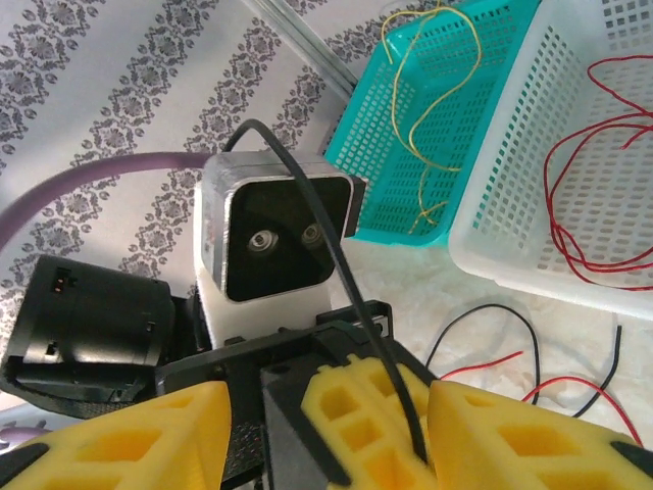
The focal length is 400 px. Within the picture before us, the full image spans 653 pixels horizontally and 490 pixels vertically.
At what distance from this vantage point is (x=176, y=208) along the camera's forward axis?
72.2 cm

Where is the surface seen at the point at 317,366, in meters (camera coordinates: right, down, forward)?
(-0.003, 0.036, 0.122)

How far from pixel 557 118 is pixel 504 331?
0.246 metres

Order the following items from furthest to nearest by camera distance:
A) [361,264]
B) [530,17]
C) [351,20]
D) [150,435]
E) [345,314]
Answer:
[351,20], [361,264], [530,17], [345,314], [150,435]

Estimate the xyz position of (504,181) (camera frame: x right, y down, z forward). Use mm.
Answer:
(185, -71, 417)

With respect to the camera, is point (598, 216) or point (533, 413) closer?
point (533, 413)

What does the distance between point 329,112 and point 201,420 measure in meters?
0.884

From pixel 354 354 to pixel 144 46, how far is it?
0.703m

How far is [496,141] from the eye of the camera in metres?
0.413

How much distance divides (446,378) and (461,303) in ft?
0.289

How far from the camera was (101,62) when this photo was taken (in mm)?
613

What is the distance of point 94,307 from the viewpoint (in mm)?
171

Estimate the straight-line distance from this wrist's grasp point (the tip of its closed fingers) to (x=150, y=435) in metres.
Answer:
0.039

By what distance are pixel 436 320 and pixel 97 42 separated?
2.098 ft

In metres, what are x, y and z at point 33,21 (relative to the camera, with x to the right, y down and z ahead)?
(-0.410, -0.317, 0.556)

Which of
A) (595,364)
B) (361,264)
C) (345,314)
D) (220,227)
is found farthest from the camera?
(361,264)

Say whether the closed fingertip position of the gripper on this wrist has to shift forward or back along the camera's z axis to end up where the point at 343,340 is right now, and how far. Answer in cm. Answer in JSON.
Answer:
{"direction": "forward", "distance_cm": 4.0}

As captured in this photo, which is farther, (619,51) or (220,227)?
(619,51)

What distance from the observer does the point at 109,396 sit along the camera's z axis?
180 mm

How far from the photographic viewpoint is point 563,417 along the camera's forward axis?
72 millimetres

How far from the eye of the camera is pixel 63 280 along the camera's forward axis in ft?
0.560

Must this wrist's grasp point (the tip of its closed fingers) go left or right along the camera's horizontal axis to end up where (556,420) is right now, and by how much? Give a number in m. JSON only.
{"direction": "right", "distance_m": 0.040}

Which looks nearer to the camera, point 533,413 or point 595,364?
point 533,413

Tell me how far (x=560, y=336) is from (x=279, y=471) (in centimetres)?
37.3

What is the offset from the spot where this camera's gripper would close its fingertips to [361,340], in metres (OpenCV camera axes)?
(0.011, -0.005, 0.039)

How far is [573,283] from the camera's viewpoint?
0.302m

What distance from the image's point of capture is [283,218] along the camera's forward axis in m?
0.124
